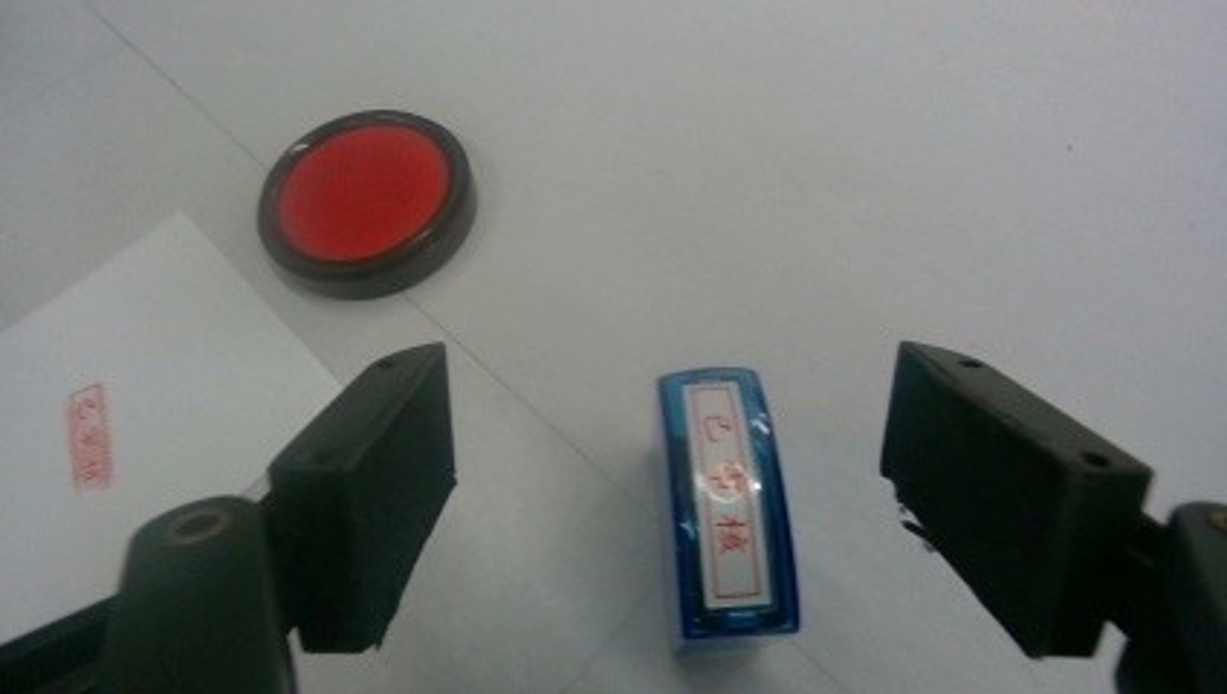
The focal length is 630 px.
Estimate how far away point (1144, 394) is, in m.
0.166
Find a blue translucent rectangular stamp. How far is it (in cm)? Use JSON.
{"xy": [730, 559], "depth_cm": 10.1}
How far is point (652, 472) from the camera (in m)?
0.166
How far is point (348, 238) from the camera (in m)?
0.192
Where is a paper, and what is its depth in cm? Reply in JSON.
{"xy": [163, 383], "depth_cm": 18.9}
